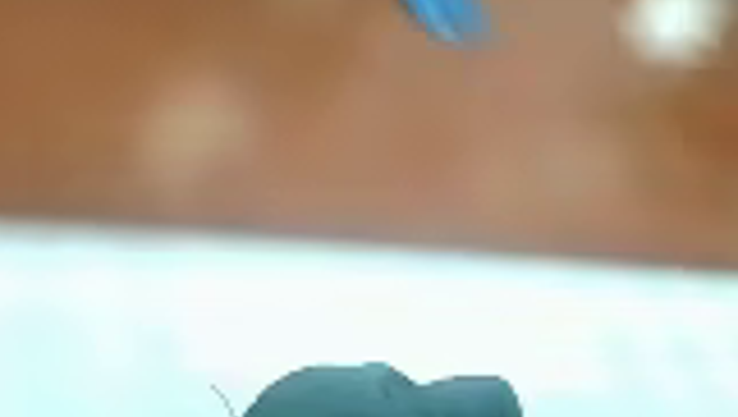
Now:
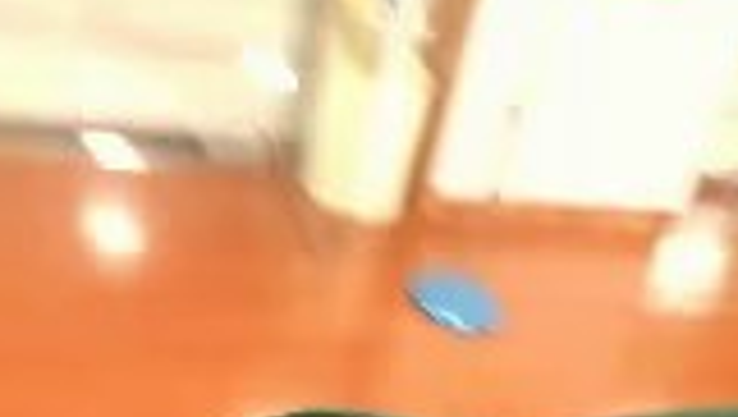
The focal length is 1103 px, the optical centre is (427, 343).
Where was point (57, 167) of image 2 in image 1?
out of view
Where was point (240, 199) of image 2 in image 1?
out of view
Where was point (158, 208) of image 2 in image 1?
out of view
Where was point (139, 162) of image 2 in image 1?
out of view
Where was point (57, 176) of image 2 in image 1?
out of view
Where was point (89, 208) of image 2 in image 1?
out of view
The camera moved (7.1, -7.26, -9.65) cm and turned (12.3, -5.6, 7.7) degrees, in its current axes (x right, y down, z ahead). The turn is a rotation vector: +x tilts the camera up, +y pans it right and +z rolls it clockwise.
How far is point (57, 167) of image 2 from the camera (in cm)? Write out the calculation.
Same point in image 1: out of view, so can't triangulate
Depth by eye ≈ 141.5 cm
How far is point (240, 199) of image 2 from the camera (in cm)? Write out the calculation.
Same point in image 1: out of view, so can't triangulate
Depth by eye ≈ 146.5 cm
